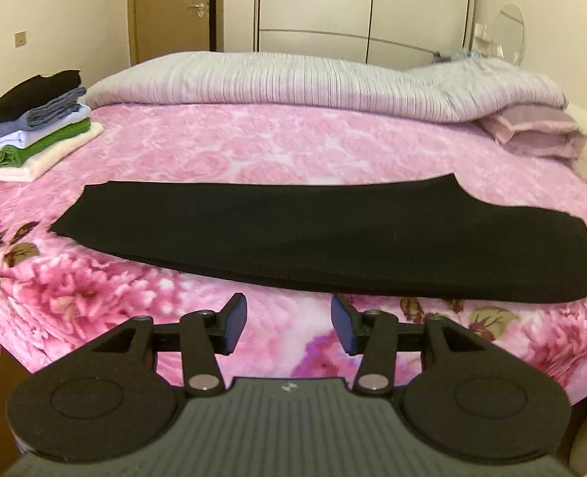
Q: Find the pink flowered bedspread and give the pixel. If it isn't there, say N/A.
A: column 256, row 149
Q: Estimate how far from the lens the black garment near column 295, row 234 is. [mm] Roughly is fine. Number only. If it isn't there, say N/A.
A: 352
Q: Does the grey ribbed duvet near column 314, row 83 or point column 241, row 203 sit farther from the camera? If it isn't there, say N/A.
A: grey ribbed duvet near column 314, row 83
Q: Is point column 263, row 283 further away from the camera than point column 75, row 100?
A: No.
